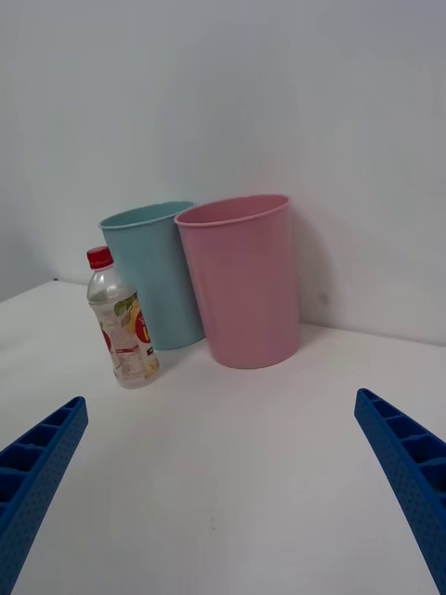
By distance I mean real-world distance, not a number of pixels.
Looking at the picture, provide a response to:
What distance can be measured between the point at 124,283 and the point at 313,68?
14.40 inches

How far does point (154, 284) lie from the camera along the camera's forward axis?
0.575 meters

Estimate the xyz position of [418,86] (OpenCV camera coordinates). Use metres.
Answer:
(0.220, -0.236, 0.398)

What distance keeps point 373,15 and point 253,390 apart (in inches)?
18.09

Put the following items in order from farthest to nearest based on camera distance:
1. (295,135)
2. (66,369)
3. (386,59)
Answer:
(66,369) → (295,135) → (386,59)

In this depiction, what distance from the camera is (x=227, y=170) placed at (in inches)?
23.31

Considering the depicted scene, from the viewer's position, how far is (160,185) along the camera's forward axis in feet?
2.284

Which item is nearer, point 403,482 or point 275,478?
point 403,482

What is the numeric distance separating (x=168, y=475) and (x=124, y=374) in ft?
0.607

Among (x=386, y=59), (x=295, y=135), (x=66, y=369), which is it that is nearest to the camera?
(x=386, y=59)

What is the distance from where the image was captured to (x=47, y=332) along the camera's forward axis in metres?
0.785

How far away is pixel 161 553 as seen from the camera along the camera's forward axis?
0.314 meters

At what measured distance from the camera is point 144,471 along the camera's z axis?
39.9cm

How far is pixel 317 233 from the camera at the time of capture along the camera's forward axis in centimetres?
54.6

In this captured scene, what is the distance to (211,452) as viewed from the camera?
0.407 metres

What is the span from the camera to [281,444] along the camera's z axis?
0.399 m

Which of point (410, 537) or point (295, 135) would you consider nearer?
point (410, 537)

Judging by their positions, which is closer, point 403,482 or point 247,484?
point 403,482

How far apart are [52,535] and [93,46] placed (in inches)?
29.32

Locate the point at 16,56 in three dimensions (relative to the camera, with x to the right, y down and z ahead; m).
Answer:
(-0.440, -0.530, 0.784)

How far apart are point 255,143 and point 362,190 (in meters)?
0.172

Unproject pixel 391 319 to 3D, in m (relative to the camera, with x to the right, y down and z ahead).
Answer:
(0.253, 0.028, 0.534)

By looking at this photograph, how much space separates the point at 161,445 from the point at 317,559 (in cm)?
20.7
